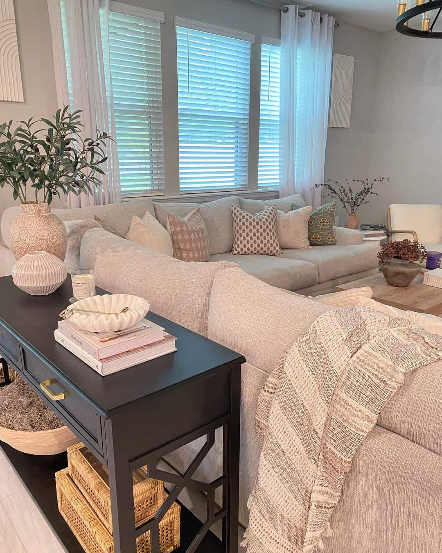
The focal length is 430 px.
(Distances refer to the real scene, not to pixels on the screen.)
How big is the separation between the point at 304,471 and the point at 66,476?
945 millimetres

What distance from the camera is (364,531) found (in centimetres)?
97

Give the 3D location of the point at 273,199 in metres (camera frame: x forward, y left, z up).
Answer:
(4.49, -0.55, 0.80)

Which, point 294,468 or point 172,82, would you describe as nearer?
point 294,468

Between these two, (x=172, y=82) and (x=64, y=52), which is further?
(x=172, y=82)

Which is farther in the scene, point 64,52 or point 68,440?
point 64,52

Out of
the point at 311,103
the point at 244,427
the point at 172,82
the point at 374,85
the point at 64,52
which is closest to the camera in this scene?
the point at 244,427

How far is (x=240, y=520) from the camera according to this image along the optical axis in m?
1.45

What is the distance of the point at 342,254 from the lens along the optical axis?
153 inches

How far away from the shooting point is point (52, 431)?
155 cm

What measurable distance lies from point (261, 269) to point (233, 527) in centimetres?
221

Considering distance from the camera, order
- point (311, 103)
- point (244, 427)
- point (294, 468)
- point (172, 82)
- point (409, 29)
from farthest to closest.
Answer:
point (311, 103)
point (172, 82)
point (409, 29)
point (244, 427)
point (294, 468)

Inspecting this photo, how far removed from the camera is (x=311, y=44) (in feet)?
14.8

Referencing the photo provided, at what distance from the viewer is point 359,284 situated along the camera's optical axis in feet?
9.82

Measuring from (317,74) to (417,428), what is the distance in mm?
4538

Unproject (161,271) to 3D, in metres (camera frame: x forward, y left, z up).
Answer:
(1.56, 0.21, 0.02)

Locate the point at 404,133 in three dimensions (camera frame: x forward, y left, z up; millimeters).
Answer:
(5352, -2268, 1766)

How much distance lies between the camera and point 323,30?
15.1 ft

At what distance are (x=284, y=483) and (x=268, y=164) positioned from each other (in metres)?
4.14

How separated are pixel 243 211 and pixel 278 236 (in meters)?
0.43

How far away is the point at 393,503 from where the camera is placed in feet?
2.95

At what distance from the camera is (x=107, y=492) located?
133cm

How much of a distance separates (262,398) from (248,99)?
3906mm
